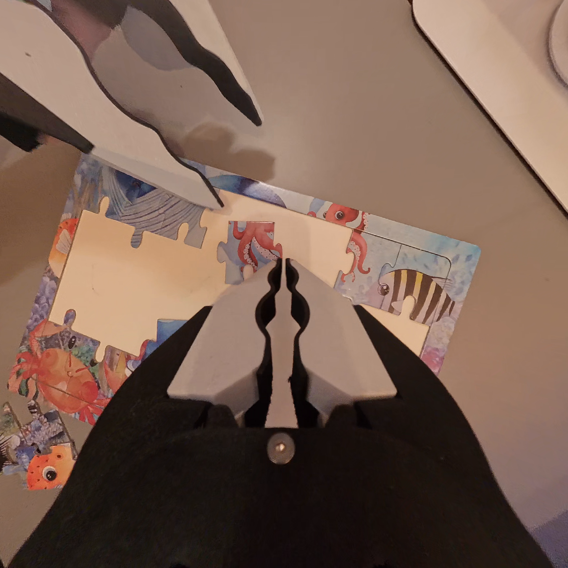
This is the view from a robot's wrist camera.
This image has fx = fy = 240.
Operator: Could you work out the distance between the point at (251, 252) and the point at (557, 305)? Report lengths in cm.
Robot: 20.3 centimetres
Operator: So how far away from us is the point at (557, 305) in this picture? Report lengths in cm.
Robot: 15.3 centimetres
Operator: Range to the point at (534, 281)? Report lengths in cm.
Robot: 15.5 centimetres
